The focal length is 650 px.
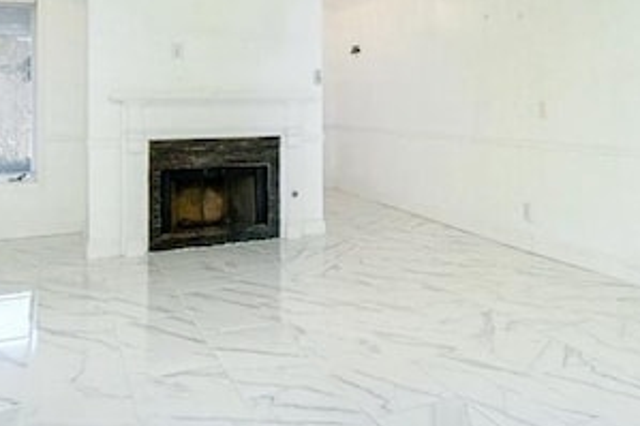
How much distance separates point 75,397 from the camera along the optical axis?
9.24ft

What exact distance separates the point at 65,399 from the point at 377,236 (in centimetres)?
336

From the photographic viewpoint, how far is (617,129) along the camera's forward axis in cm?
427

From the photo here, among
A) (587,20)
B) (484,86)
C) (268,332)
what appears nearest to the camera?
(268,332)

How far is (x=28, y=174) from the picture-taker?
5.79 meters

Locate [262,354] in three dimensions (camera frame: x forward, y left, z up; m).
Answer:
(3.24, 0.27, -0.66)

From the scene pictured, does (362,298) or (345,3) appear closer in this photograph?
(362,298)

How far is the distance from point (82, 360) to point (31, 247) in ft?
8.61

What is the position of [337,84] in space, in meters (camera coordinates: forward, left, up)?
(8.18, -0.23, 1.66)

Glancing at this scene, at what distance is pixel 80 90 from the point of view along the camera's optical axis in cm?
575

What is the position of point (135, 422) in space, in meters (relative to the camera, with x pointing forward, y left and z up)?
(2.60, 0.69, -0.78)

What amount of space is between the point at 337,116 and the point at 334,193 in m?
1.03

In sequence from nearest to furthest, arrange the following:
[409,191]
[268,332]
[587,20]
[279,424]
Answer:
[279,424]
[268,332]
[587,20]
[409,191]

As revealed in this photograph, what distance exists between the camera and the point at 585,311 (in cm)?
377

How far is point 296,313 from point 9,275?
2187 mm

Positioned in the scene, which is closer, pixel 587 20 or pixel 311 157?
pixel 587 20

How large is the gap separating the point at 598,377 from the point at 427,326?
0.92 metres

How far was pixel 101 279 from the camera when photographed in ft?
14.9

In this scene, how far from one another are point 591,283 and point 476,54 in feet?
7.49

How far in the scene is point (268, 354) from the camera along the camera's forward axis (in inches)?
127

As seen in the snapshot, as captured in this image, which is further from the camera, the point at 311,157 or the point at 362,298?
the point at 311,157

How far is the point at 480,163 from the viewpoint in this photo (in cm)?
566

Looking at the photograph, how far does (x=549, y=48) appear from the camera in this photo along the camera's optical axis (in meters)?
4.76
